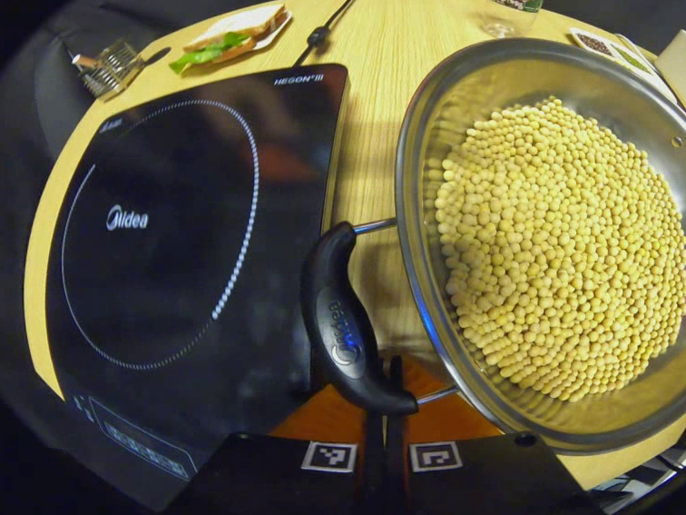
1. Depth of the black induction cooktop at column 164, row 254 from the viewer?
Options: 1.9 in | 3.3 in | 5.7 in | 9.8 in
5.7 in
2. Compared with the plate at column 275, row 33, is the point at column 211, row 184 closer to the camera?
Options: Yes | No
Yes
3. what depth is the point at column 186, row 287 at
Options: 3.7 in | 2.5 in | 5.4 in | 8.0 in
5.4 in
